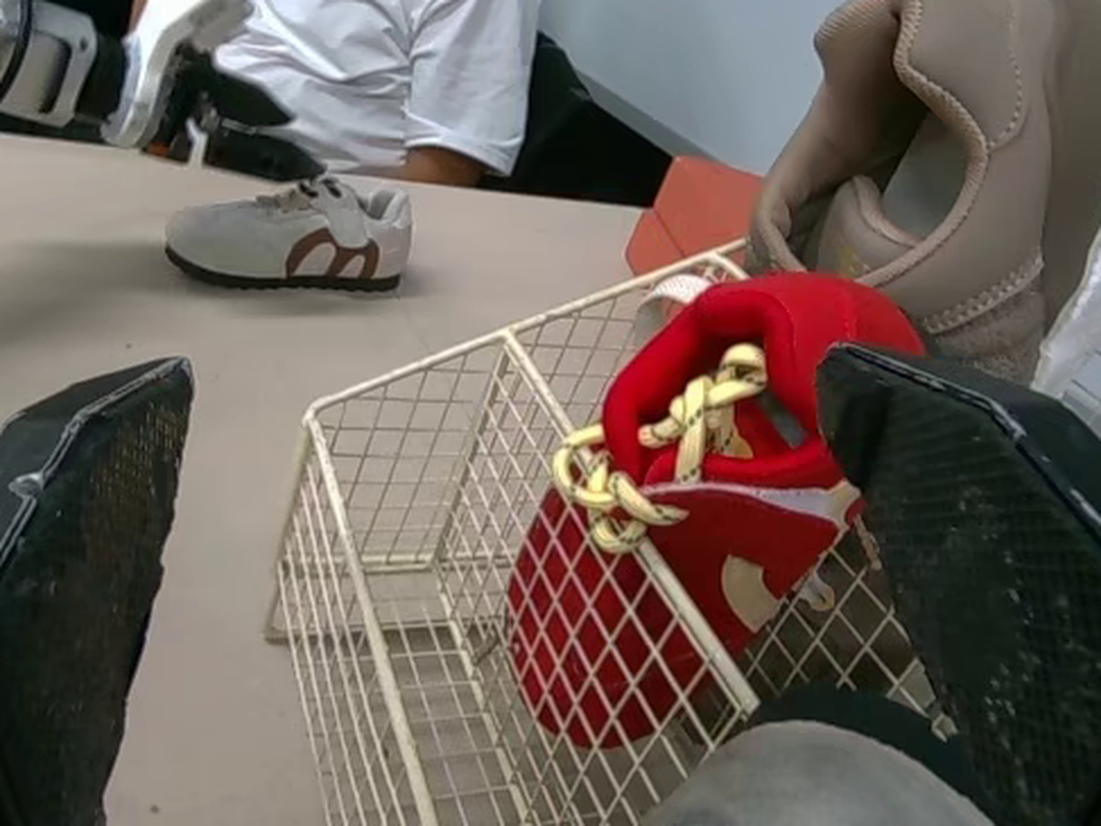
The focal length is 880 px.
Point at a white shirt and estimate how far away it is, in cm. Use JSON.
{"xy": [394, 50], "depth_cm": 93.1}
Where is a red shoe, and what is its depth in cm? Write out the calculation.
Location: (740, 508)
Edges: (607, 447), (812, 571)
Apparent size = sqrt((812 - 607)^2 + (571 - 447)^2) = 240 px
Actual size: about 5.6 cm
Depth = focal length * actual size / apparent size = 880 * 5.6 / 240 = 20.5 cm
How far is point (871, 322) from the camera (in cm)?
20.7
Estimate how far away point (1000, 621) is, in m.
0.072
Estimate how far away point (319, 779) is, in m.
0.292
